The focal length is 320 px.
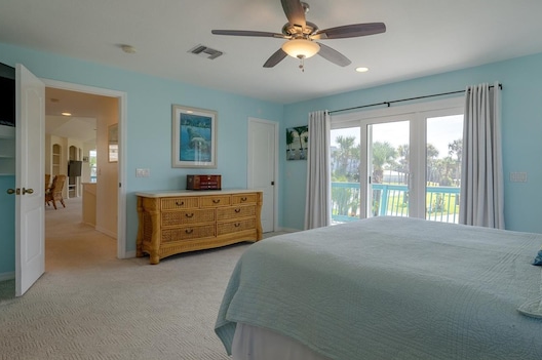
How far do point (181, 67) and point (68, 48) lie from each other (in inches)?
45.8

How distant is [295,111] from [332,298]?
5.03 m

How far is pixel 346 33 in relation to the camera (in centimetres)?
228

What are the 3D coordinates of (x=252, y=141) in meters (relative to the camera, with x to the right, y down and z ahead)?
(-0.33, -0.68, 5.66)

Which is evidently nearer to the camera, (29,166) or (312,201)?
(29,166)

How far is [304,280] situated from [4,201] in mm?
3544

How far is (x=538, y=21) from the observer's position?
2.68 metres

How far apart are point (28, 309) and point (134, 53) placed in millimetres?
2682

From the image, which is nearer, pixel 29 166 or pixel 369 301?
pixel 369 301

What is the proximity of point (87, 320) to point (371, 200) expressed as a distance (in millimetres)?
3929

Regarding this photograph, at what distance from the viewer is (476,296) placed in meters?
0.97

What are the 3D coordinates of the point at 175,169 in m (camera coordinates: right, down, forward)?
(-1.40, -0.14, 4.71)

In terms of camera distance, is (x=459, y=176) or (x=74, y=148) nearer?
(x=459, y=176)

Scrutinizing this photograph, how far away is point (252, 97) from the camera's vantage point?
561 cm

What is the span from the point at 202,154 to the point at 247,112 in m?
1.18

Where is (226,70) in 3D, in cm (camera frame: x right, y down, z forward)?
(-56, -139, 412)

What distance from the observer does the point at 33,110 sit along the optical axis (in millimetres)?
3146

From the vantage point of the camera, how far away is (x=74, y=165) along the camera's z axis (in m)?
12.5

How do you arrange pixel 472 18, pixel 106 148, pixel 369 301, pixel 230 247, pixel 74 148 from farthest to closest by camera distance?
pixel 74 148 → pixel 106 148 → pixel 230 247 → pixel 472 18 → pixel 369 301

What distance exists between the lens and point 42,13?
9.05 feet

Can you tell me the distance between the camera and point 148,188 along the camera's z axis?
4446 mm

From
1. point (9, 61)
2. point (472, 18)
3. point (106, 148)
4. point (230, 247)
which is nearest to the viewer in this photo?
point (472, 18)

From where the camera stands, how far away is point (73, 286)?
10.2 ft
